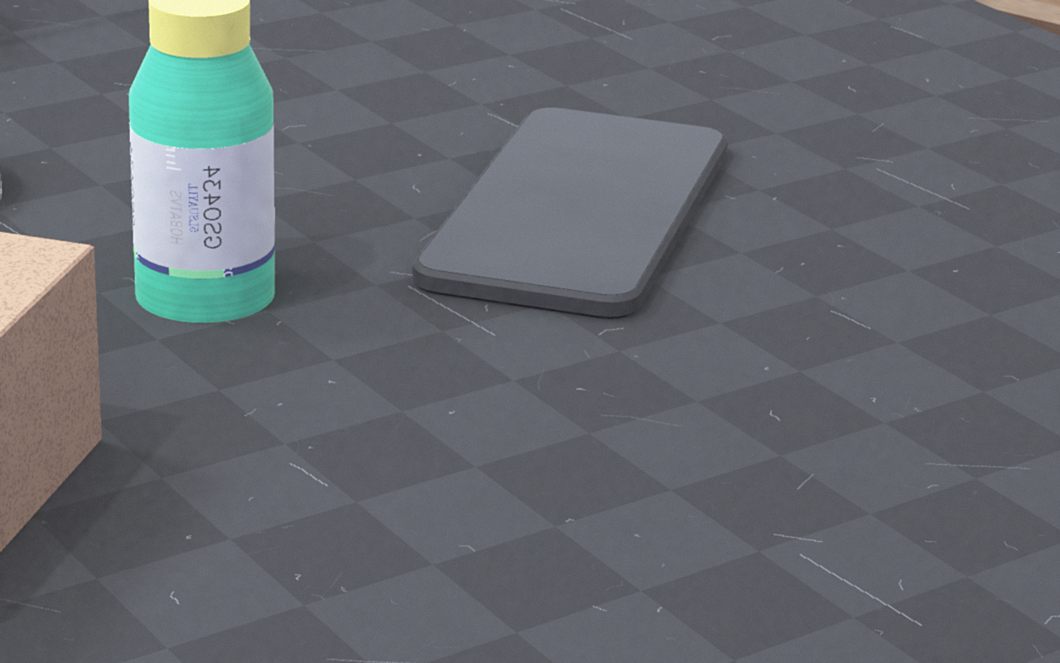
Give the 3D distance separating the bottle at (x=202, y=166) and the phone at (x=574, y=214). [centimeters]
14.4 centimetres
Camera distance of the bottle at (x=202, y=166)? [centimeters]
82.9 centimetres
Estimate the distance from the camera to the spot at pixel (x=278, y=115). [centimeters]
101.1 centimetres
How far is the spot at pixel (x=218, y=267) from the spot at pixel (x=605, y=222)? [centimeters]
13.9 centimetres
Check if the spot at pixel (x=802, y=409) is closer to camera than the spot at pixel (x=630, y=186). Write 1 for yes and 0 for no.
1
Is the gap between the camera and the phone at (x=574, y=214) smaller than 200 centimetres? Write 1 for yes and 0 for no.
1
